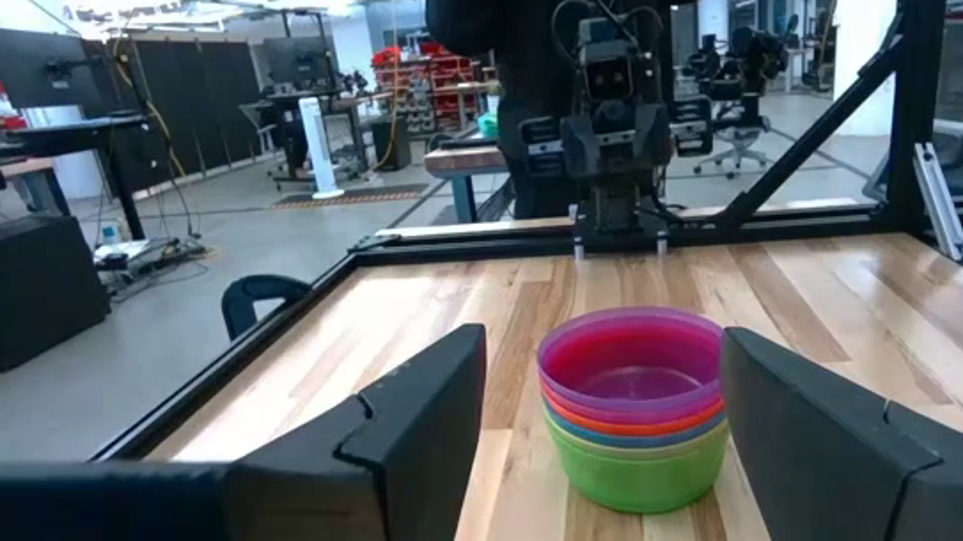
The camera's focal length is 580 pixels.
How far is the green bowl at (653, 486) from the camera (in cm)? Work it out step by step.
Physical size ≈ 8.9 cm
Edge pixels: (562, 464), (716, 471)
Size in pixels = √((716 − 562)² + (471 − 464)²) = 154 px
Depth = focal length × physical size / size in pixels = 580 × 8.9 / 154 = 33.5 cm
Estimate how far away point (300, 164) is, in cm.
536.1
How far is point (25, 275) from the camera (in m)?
2.664
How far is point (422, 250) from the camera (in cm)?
80.3
